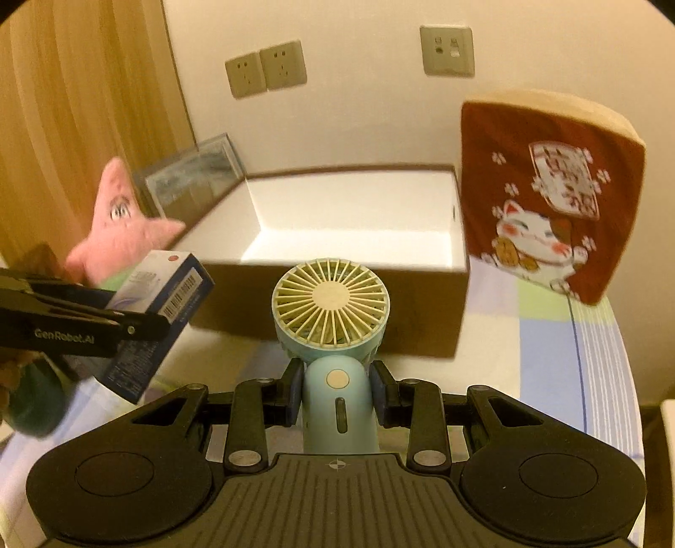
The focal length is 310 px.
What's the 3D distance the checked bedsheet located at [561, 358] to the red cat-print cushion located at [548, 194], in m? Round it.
0.19 meters
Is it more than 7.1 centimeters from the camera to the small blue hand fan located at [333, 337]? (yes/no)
yes
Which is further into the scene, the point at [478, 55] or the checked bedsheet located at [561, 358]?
the point at [478, 55]
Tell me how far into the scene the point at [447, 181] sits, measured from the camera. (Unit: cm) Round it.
42 centimeters
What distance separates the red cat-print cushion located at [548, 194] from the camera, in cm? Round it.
29 centimeters
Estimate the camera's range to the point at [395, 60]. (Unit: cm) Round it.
42 centimeters
